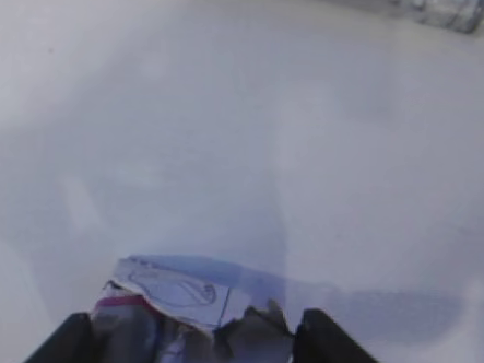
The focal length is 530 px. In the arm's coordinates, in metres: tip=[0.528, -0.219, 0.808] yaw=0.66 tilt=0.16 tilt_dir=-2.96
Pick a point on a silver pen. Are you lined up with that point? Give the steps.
Silver pen: at (450, 0)
Going straight down, the gripper lands at: (191, 327)
Error right in the image ≈ 0.048 m
Error up in the image ≈ 0.069 m
Image right, in the arm's axes = (cos(yaw), sin(yaw)) = (cos(0.66), sin(0.66)) = (0.790, 0.613)
Image up, in the arm's axes = (-sin(yaw), cos(yaw)) = (-0.613, 0.790)
Move = error right × image right + error up × image up = 0.048 × (0.790, 0.613) + 0.069 × (-0.613, 0.790) = (-0.004, 0.084) m
New position = tip + move = (0.528, -0.219) + (-0.004, 0.084) = (0.524, -0.135) m
Distance to move = √((-0.004)² + 0.084²) = 0.084 m
Lined up (within 0.02 m)? 0.084 ≥ 0.02, so no
